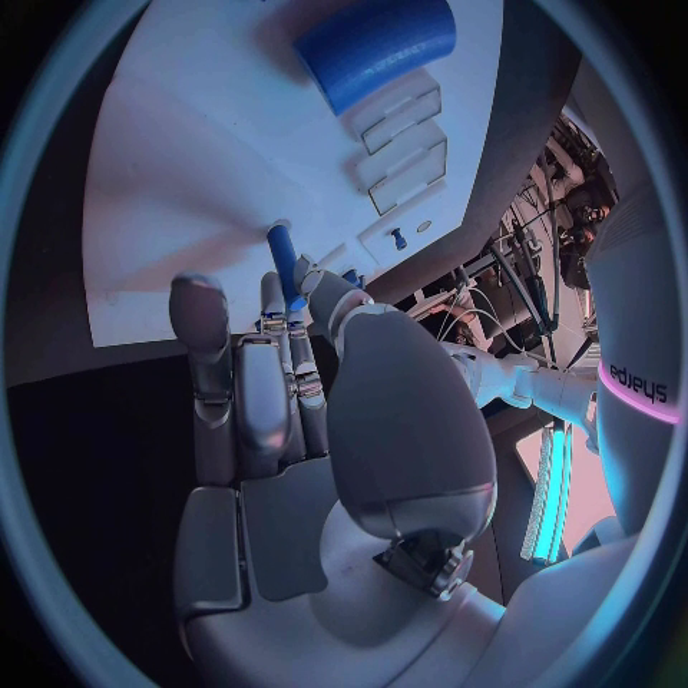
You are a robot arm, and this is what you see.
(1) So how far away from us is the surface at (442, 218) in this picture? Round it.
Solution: around 24 cm
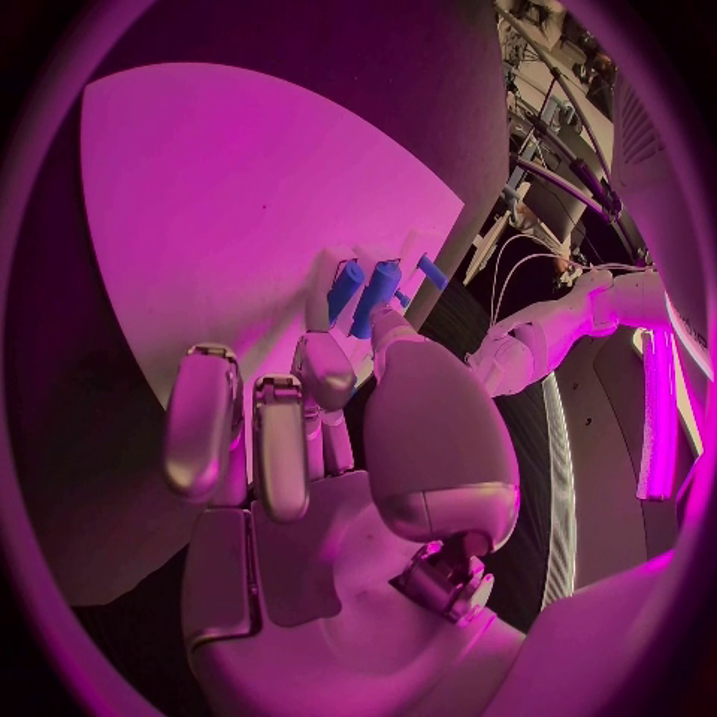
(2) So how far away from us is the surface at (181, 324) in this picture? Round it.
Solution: around 7 cm
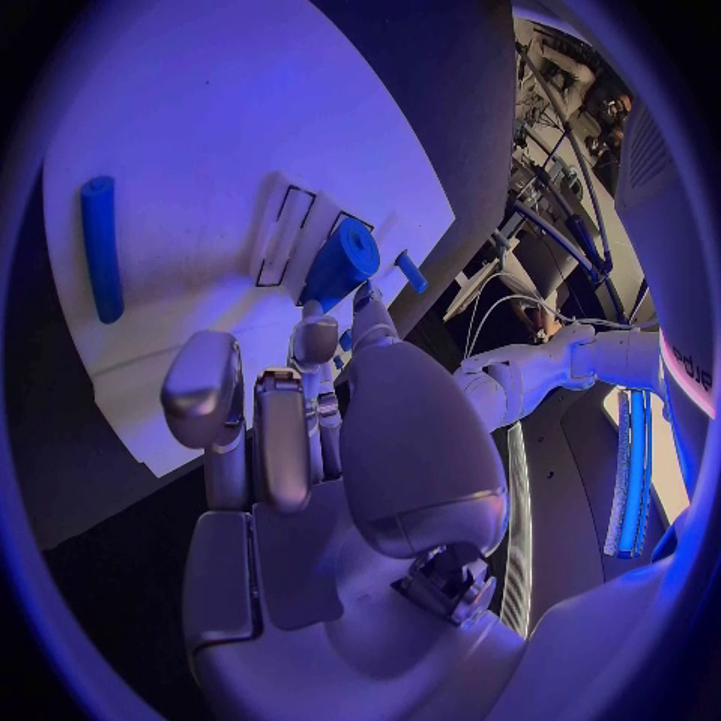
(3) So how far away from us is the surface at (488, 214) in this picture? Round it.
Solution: around 36 cm
